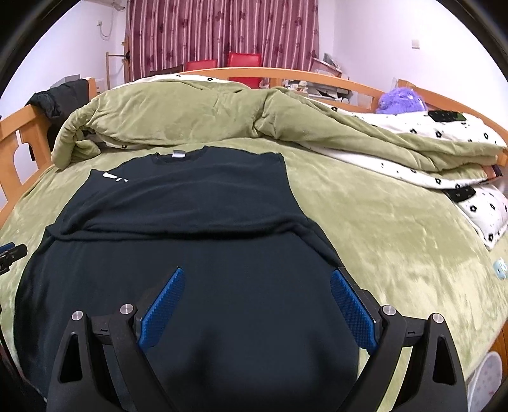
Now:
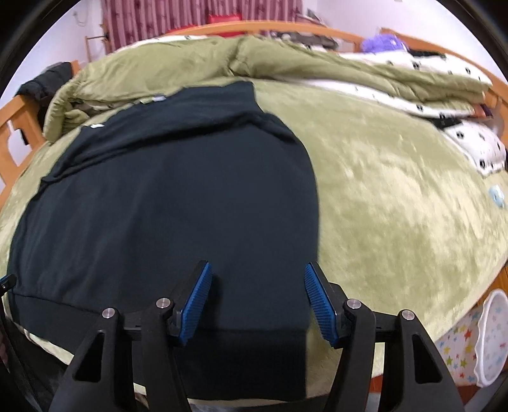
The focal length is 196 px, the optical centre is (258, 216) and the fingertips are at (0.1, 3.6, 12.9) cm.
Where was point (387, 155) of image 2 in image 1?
[414, 265]
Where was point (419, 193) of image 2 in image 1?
[436, 304]
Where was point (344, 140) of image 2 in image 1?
[379, 251]
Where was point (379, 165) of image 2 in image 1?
[407, 281]
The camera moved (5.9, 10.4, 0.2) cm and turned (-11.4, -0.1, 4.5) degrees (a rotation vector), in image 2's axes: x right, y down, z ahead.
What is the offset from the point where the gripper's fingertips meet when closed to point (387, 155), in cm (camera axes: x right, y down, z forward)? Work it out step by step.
Same point in image 1: (414, 265)
Lens distortion: too large to triangulate
Depth ≈ 24.2 cm
Right of the camera ≈ 19.8 cm
Down from the camera ≈ -9.3 cm
From the fingertips = (right, down, depth) - fingertips = (19.8, -9.3, 24.2) - (0.1, 3.6, 12.9) = (19.7, -12.9, 11.3) cm
If I closed now, would that point be between the fingertips? no
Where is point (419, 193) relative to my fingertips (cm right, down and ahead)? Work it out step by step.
Same point in image 1: (436, 304)
Lens distortion: too large to triangulate
Depth ≈ 19.3 cm
Right of the camera ≈ 21.5 cm
Down from the camera ≈ -3.0 cm
From the fingertips = (right, down, depth) - fingertips = (21.5, -3.0, 19.3) - (0.1, 3.6, 12.9) = (21.4, -6.6, 6.4) cm
If I closed now, would that point be between the fingertips? no
